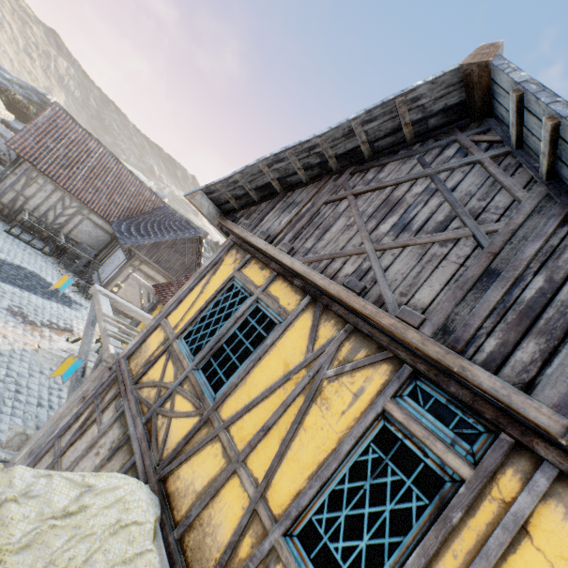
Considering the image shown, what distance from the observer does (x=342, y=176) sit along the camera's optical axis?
4320 millimetres

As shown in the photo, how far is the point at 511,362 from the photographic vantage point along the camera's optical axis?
2.12 m

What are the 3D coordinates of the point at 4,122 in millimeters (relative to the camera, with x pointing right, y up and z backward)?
(-23630, 13666, -25275)

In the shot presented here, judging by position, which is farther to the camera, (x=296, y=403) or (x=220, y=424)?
(x=220, y=424)

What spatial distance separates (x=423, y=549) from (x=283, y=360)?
1.93m

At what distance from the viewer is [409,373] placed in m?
2.66

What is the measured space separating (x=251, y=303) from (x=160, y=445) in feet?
6.79

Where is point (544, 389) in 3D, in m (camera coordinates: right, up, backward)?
(1.67, -0.67, -1.93)

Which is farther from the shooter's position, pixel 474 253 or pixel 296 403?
pixel 296 403

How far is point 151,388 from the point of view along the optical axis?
173 inches

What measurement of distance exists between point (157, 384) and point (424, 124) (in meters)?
5.03

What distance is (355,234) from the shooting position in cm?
360

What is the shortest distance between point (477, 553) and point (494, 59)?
4.17 meters

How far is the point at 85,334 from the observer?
21.8ft

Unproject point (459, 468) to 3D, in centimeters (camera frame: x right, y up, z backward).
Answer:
(124, -130, -214)

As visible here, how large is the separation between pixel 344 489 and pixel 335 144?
3985 mm

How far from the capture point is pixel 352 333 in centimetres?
319

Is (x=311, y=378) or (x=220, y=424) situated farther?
(x=220, y=424)

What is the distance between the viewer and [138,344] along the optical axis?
5161 millimetres

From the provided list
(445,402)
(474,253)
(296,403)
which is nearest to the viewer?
(445,402)

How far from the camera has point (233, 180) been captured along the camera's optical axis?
4920 millimetres

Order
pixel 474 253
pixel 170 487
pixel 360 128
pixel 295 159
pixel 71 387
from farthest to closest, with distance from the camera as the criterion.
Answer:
1. pixel 71 387
2. pixel 295 159
3. pixel 360 128
4. pixel 170 487
5. pixel 474 253

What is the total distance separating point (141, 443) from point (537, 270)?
460cm
